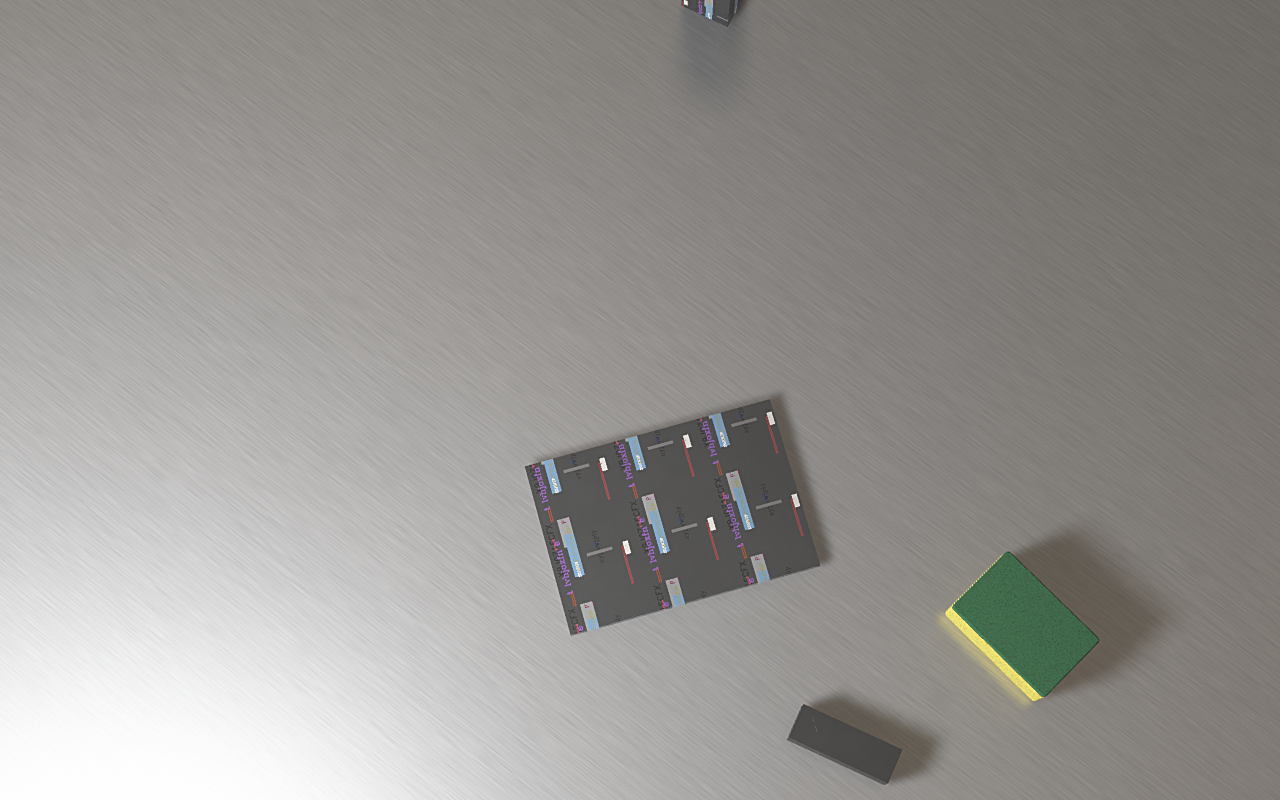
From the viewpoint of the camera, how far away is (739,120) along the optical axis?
1.595 meters

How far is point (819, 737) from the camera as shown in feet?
4.762

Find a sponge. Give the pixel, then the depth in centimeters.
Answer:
[1022, 627], 145.5 centimeters

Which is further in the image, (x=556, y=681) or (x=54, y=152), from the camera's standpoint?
(x=54, y=152)

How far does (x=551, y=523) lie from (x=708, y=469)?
0.128m

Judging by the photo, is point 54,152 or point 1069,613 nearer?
point 1069,613

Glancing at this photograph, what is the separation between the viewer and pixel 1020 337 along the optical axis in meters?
1.550

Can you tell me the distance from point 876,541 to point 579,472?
0.234m

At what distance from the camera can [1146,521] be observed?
4.967 ft

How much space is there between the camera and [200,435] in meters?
1.535

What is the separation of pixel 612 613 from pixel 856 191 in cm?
39.2

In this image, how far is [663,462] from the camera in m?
1.518

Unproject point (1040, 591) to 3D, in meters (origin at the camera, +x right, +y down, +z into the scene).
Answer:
(0.297, 0.142, 1.461)

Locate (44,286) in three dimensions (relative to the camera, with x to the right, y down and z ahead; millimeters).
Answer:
(-473, -90, 1565)

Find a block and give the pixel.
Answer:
(844, 744)

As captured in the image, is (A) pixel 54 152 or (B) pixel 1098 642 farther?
(A) pixel 54 152

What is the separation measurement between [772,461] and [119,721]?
53.2 centimetres

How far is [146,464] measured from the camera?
5.019 feet

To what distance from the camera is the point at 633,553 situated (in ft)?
4.925
